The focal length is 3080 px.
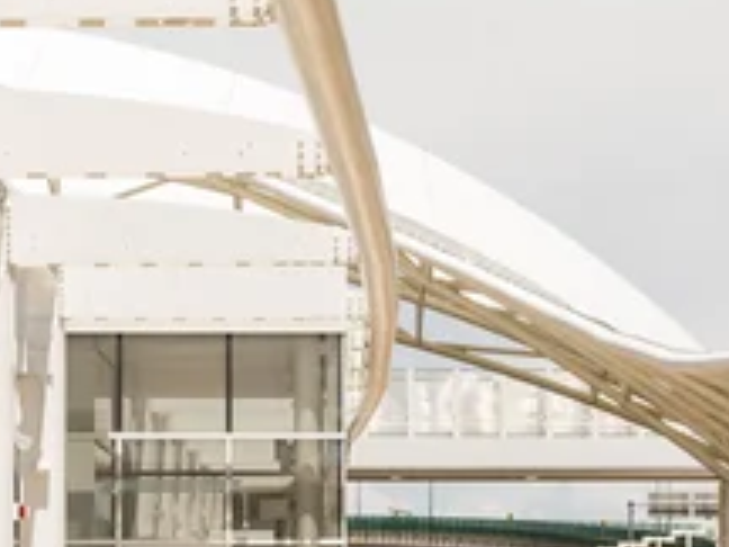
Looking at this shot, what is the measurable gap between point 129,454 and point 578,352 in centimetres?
2148

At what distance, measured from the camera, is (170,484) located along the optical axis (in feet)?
97.6

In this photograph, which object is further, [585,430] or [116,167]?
[585,430]

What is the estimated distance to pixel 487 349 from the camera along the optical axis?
55.6m

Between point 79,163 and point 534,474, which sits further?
point 534,474

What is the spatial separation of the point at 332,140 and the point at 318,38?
3046 mm

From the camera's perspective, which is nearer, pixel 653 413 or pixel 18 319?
pixel 18 319

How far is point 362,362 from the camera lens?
40010 millimetres

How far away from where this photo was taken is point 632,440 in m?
66.0

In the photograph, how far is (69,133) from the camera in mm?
20328

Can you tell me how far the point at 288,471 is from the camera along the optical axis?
97.3 ft

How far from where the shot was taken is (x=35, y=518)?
28765mm

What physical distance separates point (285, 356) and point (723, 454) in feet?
87.3

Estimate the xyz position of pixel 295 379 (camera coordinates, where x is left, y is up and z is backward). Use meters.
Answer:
(0.67, -1.03, -29.95)

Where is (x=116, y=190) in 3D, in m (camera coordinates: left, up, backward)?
(3.27, 1.09, -40.45)

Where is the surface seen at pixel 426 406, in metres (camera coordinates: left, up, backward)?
(-1.35, -2.89, -66.95)

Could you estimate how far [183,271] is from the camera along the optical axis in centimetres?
3010

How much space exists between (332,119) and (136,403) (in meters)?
14.2

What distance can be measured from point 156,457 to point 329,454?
1.70 metres

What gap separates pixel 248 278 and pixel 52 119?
953cm

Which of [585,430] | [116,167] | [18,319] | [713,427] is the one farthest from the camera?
[585,430]

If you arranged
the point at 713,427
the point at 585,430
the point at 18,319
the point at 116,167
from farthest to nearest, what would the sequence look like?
the point at 585,430
the point at 713,427
the point at 18,319
the point at 116,167

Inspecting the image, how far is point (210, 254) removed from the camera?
26.3m
